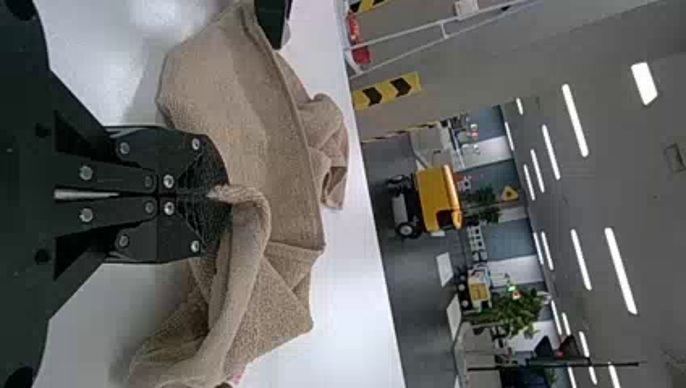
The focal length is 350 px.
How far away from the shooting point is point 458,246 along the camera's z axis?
10.686 m

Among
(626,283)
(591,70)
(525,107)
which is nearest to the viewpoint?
(591,70)

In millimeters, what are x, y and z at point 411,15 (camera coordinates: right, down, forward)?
(399, -1116, 2199)

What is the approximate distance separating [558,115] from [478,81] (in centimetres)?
561.0

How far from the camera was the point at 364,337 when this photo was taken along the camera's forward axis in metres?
0.505

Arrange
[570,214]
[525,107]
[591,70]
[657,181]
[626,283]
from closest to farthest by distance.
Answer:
[591,70] < [657,181] < [626,283] < [570,214] < [525,107]

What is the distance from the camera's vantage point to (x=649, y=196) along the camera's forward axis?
12.581 ft

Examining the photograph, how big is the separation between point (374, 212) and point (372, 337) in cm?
297.0

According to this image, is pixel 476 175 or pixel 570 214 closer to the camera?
pixel 570 214

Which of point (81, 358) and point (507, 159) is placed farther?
point (507, 159)

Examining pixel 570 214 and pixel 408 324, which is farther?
pixel 570 214

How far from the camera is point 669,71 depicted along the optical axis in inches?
117.14

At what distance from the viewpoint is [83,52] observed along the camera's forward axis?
232 millimetres

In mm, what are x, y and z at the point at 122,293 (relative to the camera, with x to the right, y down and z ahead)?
(-150, 67, 231)

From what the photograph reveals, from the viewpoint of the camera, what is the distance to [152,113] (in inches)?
10.78

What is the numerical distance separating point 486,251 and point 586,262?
7520 millimetres

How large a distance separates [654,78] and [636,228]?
80.97 inches

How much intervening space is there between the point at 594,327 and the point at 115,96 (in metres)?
9.713

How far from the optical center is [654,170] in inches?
141.61

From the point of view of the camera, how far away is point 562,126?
6.664 meters

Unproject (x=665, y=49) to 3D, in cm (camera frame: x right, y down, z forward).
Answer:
(199.4, -90.1, 219.4)

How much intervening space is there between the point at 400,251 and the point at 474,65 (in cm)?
258.0

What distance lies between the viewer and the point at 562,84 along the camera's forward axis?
2.476m
